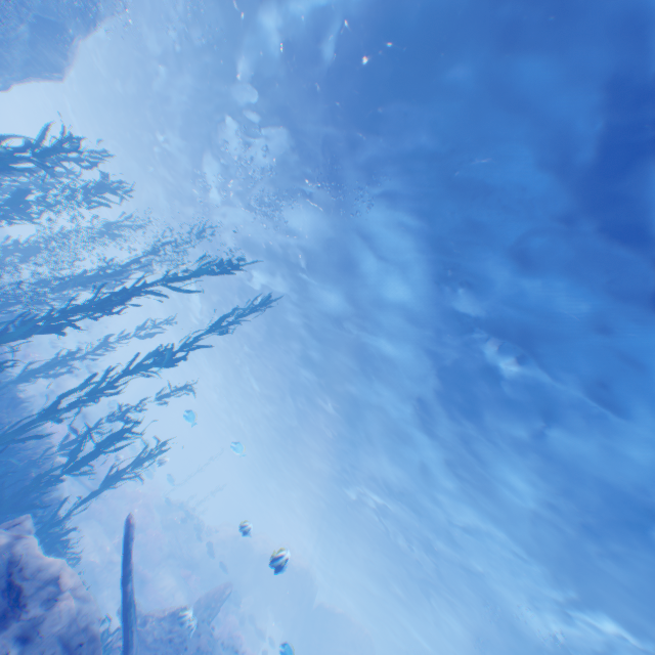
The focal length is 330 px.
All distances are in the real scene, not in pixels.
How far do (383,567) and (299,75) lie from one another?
3201 cm

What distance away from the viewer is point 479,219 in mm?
8852

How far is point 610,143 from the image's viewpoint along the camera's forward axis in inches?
253

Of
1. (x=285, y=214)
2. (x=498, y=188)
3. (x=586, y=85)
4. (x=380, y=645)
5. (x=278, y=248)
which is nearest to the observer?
(x=586, y=85)

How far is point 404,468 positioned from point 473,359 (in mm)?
8875

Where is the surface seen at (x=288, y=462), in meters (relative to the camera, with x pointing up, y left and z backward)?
(-13.20, 3.87, -32.12)

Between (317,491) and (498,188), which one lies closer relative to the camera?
(498,188)

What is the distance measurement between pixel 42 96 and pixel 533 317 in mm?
54119

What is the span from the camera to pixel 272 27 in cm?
1085

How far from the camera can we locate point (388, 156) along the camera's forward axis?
391 inches

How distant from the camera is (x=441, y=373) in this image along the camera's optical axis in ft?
40.5

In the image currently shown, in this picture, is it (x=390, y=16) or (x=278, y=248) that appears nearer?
(x=390, y=16)

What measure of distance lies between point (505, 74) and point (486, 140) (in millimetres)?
1272

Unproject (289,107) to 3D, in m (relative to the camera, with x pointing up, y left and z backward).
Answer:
(7.98, 1.39, -11.90)

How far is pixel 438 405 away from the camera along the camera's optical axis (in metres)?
13.3

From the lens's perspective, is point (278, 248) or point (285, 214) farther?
point (278, 248)

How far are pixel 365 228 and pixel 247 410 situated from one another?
27.7 metres

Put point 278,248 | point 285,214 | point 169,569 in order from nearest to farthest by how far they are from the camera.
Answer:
1. point 285,214
2. point 278,248
3. point 169,569

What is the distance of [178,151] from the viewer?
64.2 ft

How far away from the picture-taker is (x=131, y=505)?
22172 millimetres

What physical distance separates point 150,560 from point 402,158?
2572 cm

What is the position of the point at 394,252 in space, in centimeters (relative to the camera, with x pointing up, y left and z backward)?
(262, -233, -1139)

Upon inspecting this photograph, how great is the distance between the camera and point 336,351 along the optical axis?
1694 centimetres
